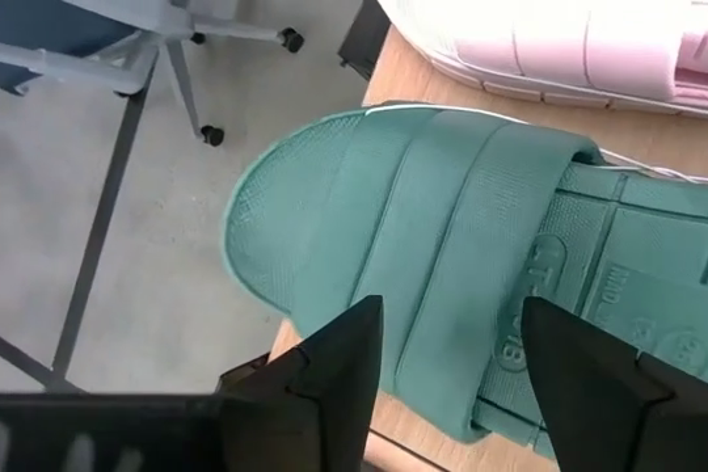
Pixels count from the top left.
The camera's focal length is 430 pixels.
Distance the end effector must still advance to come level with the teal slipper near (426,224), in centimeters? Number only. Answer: 3.3
